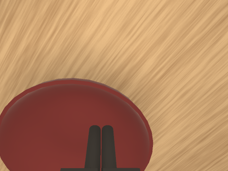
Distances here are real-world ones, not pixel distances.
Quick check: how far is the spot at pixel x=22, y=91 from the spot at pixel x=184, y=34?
About 15.7 centimeters.
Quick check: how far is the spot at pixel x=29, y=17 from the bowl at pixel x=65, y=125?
About 10.6 centimeters.
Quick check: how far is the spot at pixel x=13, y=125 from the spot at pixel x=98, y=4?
About 12.7 centimeters.
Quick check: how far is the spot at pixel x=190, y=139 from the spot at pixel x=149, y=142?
About 7.6 centimeters.
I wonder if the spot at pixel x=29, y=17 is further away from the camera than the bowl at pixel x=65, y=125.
nope
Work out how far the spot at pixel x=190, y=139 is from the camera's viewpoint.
Roughly 19.3 centimeters.
